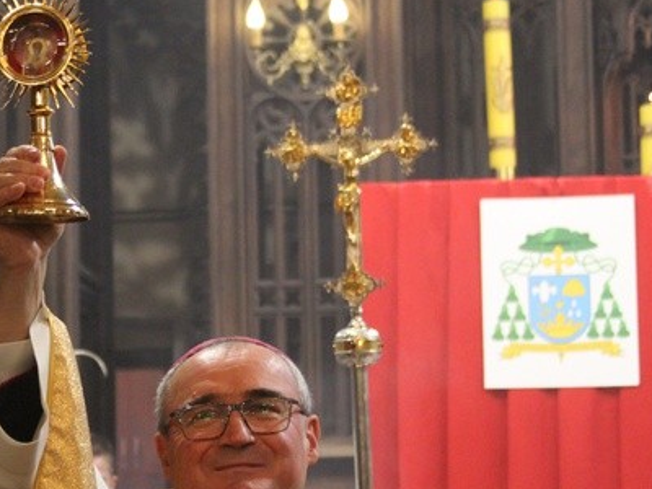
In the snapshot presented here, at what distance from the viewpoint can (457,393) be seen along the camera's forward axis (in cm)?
1235

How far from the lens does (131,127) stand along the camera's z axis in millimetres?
20364

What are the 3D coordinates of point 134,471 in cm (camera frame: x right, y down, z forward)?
(-101, 120, 1968)

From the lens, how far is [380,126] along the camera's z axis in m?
17.0

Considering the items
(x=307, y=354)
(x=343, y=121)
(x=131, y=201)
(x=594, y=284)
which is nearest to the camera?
(x=343, y=121)

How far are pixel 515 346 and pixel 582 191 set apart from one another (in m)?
0.56

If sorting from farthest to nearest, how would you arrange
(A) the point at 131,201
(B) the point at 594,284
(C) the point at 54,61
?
(A) the point at 131,201, (B) the point at 594,284, (C) the point at 54,61

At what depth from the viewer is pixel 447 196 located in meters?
12.6

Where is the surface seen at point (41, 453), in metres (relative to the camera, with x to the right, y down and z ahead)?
(-0.34, 0.25, 4.51)

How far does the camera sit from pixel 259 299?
17.4 m

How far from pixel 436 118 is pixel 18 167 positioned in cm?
1552

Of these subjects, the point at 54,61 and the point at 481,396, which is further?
the point at 481,396

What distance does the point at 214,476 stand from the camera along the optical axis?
4.85 metres

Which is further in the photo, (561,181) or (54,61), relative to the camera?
(561,181)

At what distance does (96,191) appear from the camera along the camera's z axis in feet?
65.4

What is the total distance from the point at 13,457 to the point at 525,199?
26.2 feet

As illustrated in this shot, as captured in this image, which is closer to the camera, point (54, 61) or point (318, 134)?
point (54, 61)

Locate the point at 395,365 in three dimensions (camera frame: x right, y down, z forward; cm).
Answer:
(23, 40, 1249)

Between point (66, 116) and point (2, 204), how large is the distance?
1321cm

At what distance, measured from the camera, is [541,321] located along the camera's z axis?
12.3 metres

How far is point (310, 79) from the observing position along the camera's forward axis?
57.1 ft

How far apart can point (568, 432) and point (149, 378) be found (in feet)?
26.9

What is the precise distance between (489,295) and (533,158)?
24.7 feet
